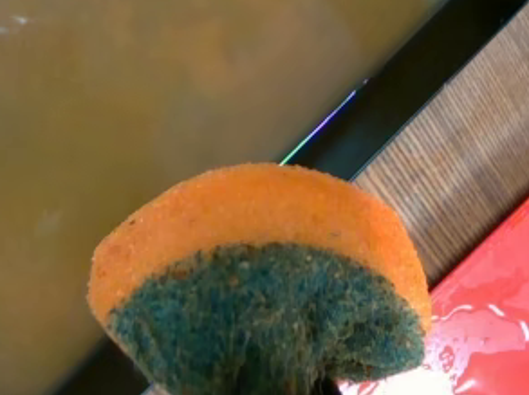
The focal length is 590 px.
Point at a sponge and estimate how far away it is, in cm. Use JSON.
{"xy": [259, 296], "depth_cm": 7.0}
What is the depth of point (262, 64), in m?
0.210
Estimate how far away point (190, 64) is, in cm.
20.0
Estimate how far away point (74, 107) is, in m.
0.189
